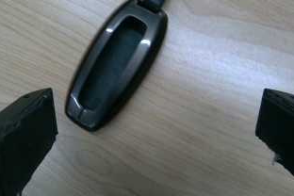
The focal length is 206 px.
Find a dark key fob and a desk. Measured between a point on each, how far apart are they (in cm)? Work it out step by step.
Dark key fob: pixel (119, 61), depth ≈ 12.9 cm
Desk: pixel (243, 41), depth ≈ 13.3 cm
Gap in the image plane ≈ 8.1 cm
Depth gap = 13.3 - 12.9 = 0.4 cm
Straight-line distance = √(gap in the image plane² + depth gap²) = √(8.1² + 0.4²) = 8.1 cm
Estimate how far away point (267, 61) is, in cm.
13.0
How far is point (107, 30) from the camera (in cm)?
12.5
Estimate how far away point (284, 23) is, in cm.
13.1
